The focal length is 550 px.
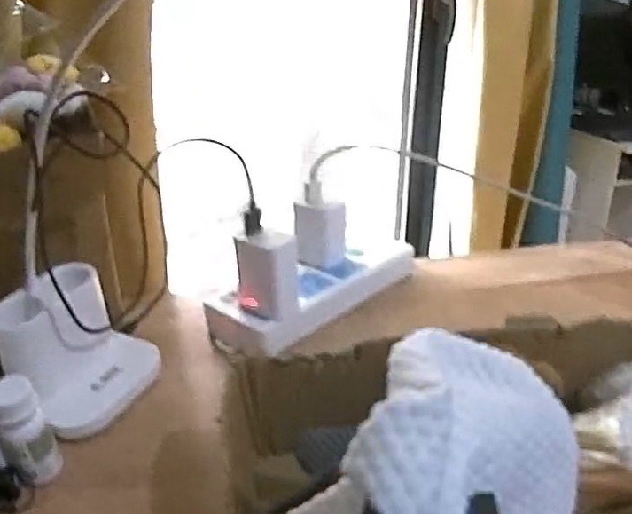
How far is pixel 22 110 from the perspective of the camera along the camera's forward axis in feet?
1.21

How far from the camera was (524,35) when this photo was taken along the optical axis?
0.93 m

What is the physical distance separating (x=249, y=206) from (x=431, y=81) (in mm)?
996

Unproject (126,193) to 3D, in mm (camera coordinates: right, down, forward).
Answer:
(-178, -65, 490)

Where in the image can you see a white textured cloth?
(475, 450)

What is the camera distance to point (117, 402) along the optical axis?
33.1cm

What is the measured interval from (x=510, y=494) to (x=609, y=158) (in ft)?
4.25

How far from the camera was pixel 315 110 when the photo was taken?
181.3 centimetres

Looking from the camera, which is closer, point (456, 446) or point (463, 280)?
point (456, 446)

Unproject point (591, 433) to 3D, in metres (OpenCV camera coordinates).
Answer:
(0.129, 0.080, 0.222)

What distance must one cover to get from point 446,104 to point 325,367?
45.24 inches

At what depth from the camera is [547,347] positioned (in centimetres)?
28.5

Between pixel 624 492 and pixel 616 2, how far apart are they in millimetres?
1796

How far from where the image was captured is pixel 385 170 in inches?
59.19

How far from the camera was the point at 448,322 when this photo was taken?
424 mm

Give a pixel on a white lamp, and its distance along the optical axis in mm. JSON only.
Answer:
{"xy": [103, 352], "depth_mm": 376}

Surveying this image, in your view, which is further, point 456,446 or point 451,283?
point 451,283

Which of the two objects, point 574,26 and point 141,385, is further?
point 574,26

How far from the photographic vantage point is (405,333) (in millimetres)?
415
